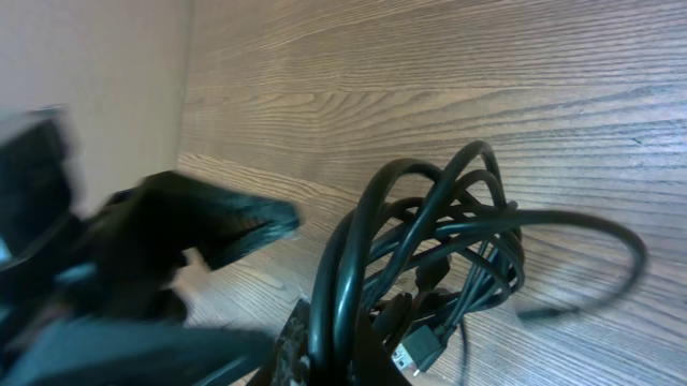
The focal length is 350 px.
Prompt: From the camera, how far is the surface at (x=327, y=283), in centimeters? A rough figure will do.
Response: 8 centimeters

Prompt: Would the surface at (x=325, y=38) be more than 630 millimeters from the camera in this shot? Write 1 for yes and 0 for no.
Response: 0

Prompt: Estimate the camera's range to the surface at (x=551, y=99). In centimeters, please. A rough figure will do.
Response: 29 centimeters

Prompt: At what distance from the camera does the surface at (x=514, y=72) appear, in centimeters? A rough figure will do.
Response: 31 centimeters

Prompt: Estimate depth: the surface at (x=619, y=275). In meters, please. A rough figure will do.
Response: 0.25 meters

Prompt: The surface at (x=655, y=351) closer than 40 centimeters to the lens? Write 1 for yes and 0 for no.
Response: 1

